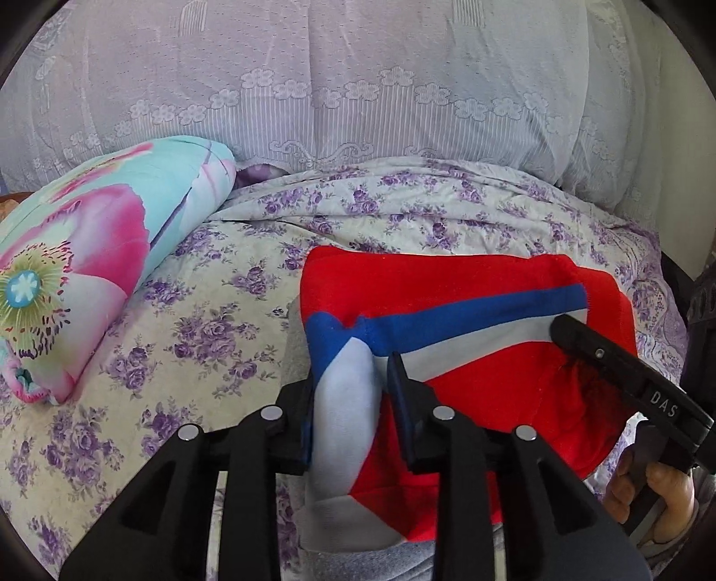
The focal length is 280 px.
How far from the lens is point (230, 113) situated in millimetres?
342

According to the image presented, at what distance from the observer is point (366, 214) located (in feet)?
1.129

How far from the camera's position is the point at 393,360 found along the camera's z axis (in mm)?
113

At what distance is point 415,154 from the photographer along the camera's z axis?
0.382 meters

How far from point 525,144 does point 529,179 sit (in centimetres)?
6.4

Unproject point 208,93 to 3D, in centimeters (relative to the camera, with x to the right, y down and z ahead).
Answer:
(-23.8, -32.6, 31.0)

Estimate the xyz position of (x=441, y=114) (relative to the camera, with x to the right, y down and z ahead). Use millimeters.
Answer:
(129, -271, 337)

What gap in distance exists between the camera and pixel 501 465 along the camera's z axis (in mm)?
63

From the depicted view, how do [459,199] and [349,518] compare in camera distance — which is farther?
[459,199]

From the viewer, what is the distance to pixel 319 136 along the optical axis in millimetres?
387

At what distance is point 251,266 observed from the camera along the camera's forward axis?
11.71 inches

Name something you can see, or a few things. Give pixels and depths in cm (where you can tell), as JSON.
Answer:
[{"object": "floral folded quilt", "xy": [89, 249]}, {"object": "red pants", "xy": [469, 285], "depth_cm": 15.1}, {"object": "purple-flowered bedsheet", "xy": [214, 321], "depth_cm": 22.8}]

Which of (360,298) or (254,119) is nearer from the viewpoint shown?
(360,298)

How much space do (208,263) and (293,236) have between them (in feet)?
0.368

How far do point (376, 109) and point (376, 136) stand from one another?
45 mm

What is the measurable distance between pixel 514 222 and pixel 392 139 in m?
0.221

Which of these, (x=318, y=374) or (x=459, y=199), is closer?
(x=318, y=374)

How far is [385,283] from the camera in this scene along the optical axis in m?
0.160
